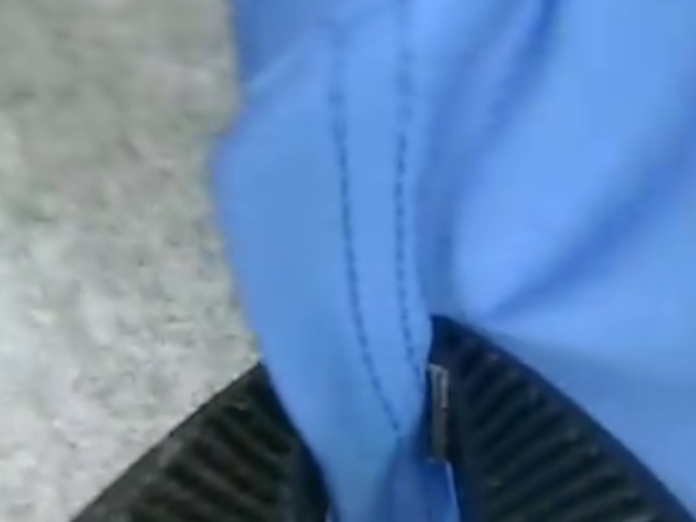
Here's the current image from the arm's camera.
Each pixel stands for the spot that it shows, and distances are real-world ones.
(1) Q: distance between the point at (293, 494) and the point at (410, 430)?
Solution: roughly 2.6 centimetres
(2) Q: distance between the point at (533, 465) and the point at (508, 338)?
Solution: roughly 3.1 centimetres
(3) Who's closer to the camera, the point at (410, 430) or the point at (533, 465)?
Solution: the point at (533, 465)
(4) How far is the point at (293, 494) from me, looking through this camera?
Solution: roughly 10.1 centimetres
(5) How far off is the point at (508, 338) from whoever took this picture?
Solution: roughly 12.7 centimetres
